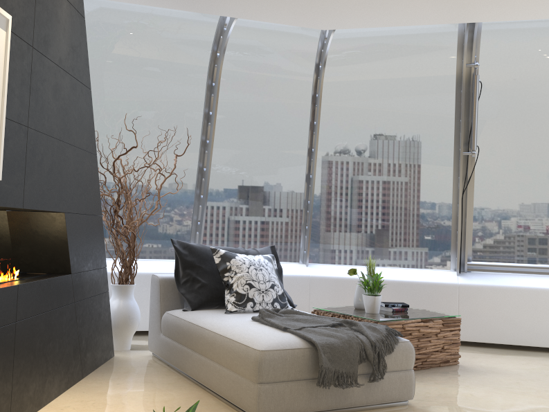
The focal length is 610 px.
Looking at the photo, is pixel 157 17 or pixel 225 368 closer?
pixel 225 368

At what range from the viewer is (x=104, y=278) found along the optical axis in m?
4.76

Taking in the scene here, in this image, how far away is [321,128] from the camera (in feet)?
22.3

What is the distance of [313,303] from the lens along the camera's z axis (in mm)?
6650

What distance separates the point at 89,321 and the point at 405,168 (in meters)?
3.76

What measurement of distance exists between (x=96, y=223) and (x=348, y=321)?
196 centimetres

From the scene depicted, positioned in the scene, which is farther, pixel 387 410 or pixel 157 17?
pixel 157 17

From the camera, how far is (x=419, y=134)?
6.56 metres

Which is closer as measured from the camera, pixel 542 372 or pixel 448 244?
pixel 542 372

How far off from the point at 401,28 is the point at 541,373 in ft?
11.3

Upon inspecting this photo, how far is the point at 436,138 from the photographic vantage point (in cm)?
653

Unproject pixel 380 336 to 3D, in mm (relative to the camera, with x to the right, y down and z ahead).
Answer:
(669, 826, 3901)

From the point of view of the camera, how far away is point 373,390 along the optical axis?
12.6 ft

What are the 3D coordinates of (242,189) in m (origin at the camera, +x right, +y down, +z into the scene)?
(-0.35, -0.18, 6.77)

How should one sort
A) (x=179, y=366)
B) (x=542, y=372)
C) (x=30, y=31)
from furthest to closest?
(x=542, y=372)
(x=179, y=366)
(x=30, y=31)

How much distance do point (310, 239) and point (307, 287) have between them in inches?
27.3

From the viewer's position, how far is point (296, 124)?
6.76 meters

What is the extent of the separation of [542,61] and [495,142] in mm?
905

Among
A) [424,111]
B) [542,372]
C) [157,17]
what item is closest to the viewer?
[542,372]

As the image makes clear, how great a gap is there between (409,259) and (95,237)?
3736 mm

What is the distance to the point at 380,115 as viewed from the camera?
6.62 m

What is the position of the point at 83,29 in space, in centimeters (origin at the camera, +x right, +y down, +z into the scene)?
(-127, -118, 406)

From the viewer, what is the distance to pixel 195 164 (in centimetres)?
655
